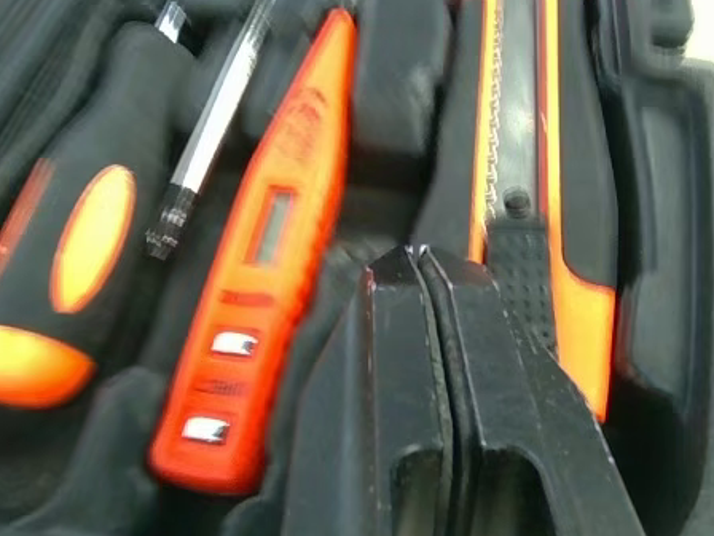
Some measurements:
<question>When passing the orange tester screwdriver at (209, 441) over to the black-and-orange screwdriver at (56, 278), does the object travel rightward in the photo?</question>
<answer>no</answer>
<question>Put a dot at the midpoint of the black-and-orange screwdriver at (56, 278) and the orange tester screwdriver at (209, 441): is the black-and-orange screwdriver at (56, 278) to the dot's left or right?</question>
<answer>left</answer>
